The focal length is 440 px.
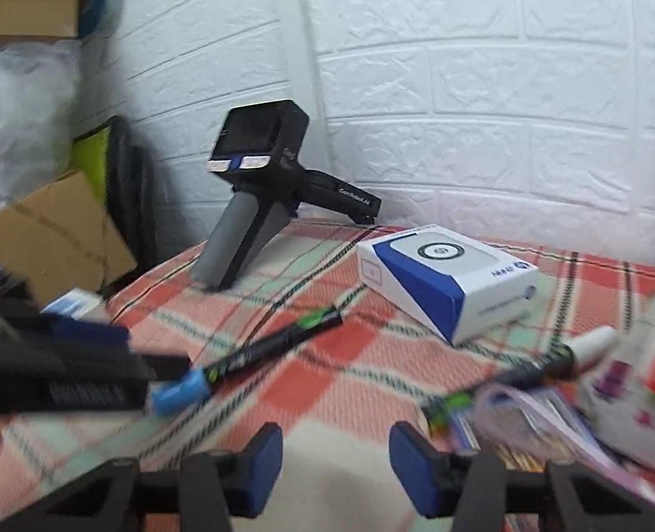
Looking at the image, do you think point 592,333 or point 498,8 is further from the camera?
point 498,8

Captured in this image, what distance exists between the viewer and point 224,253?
0.373 meters

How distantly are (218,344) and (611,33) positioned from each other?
40.8cm

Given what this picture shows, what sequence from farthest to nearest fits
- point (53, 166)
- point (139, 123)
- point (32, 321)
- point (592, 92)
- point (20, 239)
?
point (139, 123) > point (53, 166) > point (20, 239) > point (592, 92) > point (32, 321)

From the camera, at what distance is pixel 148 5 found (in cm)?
52.6

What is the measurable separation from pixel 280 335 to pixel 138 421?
0.347 ft

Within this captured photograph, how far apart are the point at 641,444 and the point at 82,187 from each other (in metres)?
0.614

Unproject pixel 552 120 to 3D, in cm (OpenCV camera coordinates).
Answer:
(19.7, -13.7, 34.1)

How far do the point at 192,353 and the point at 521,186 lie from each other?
1.062ft

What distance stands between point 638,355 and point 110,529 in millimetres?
215

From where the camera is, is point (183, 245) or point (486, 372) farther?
point (183, 245)

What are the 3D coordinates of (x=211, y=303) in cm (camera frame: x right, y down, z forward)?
(-9.5, 2.9, 34.9)

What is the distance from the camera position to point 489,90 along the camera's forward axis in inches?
14.28

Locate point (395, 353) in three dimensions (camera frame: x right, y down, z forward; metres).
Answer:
(0.040, 0.051, 0.251)

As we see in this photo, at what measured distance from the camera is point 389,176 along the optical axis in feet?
1.507

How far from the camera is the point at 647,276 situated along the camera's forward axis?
29.4cm

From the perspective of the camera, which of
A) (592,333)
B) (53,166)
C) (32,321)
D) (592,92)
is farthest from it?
(53,166)

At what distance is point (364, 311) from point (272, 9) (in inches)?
14.53

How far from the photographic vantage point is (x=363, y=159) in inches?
18.40

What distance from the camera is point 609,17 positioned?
0.269 meters

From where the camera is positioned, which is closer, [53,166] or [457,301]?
[457,301]

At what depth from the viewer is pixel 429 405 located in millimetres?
195

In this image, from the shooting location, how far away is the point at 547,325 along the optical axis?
25.6cm
